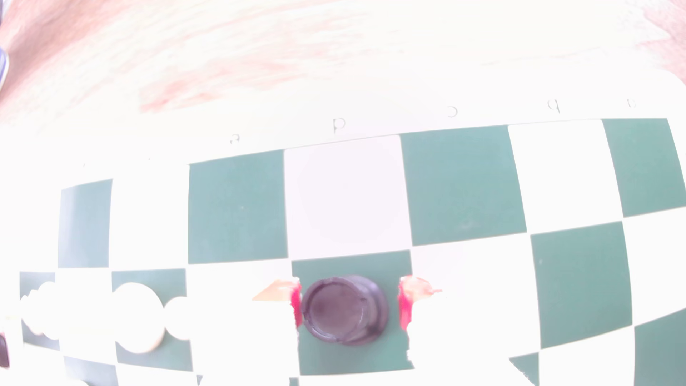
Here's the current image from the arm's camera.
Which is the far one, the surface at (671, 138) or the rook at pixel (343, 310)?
The surface at (671, 138).
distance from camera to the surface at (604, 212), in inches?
5.0 in.
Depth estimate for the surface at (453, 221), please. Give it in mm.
132 mm.
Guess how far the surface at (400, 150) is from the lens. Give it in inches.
5.5 in.
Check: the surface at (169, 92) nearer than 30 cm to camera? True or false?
True.
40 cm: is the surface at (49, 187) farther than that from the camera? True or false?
False.
